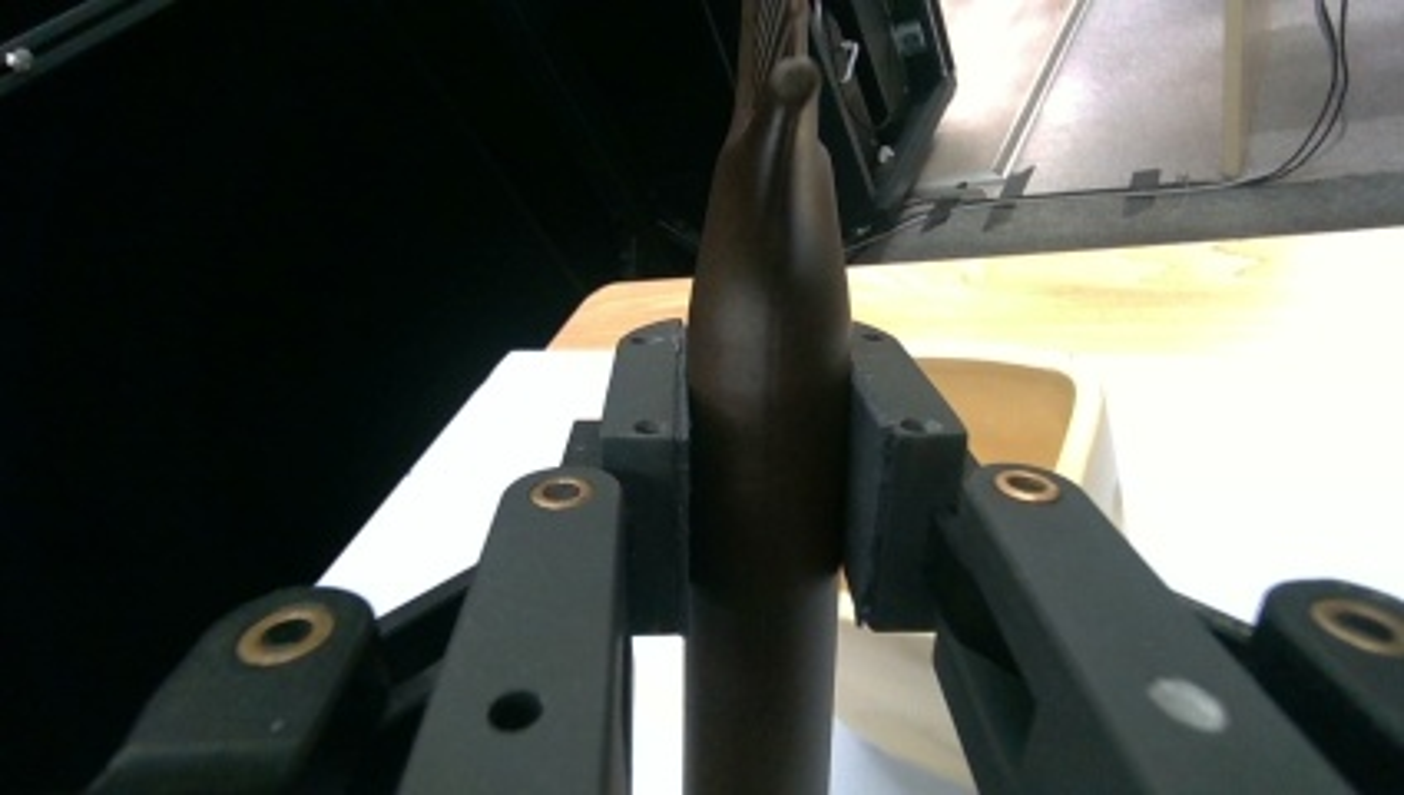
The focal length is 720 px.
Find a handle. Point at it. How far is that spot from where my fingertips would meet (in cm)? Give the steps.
Where the fingertips would meet: pixel (757, 439), depth ~ 11.2 cm
Handle: pixel (769, 332), depth ~ 8.5 cm
Ahead = object depth - fingertip depth = 8.5 - 11.2 = -2.7 cm
Right of the fingertips ~ -0.1 cm
Down from the fingertips ~ -1.4 cm
Straight-line distance = sqrt(ahead**2 + right**2 + down**2) = sqrt((-2.7)**2 + (-0.1)**2 + (-1.4)**2) = 3.0 cm
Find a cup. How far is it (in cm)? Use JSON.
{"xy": [1034, 412], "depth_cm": 18.9}
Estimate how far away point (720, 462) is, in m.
0.087
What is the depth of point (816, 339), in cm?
8.6
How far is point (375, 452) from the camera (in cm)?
112.5
